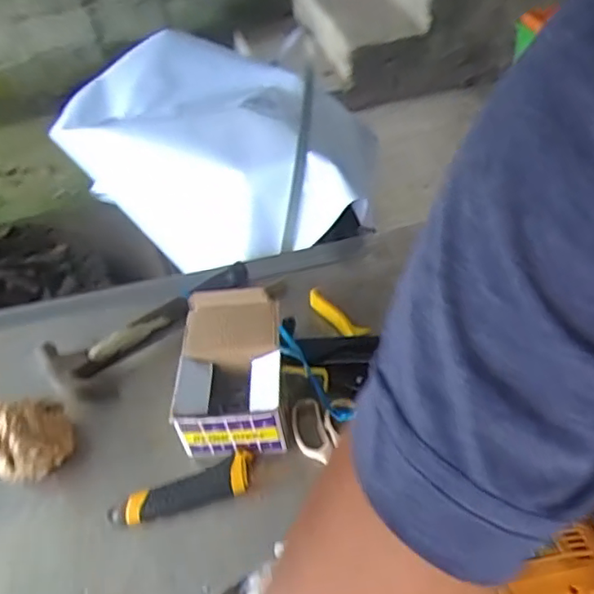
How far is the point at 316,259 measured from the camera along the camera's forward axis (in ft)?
2.760

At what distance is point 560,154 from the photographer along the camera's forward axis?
0.466 feet

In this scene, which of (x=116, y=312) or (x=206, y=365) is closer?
(x=206, y=365)

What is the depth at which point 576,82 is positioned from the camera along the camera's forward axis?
143 millimetres

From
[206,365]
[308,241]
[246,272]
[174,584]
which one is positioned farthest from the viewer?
[308,241]

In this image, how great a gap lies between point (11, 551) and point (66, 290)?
132.9 cm

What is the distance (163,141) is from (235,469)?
73.1cm

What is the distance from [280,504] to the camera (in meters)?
0.587

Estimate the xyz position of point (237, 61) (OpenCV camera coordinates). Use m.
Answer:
(-0.137, -0.545, 1.323)

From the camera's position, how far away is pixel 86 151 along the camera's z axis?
3.876ft

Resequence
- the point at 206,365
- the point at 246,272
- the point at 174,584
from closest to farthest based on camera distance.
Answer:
the point at 174,584 < the point at 206,365 < the point at 246,272

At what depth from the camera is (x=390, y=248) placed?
33.97 inches

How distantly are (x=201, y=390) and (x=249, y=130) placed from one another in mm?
631

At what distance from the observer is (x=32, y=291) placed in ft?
5.791

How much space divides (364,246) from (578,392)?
716 mm

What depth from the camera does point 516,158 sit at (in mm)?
151

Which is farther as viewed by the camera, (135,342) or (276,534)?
(135,342)

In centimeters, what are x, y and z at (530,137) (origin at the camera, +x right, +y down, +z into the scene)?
(6.1, -4.2, 14.9)

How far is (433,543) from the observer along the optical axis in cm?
16.3

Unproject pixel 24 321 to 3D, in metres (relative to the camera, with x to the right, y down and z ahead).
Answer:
(-0.379, 0.033, 0.796)

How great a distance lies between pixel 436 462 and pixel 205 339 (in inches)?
19.39

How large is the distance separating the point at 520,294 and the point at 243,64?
1.303 m

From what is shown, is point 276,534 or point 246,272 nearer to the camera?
point 276,534
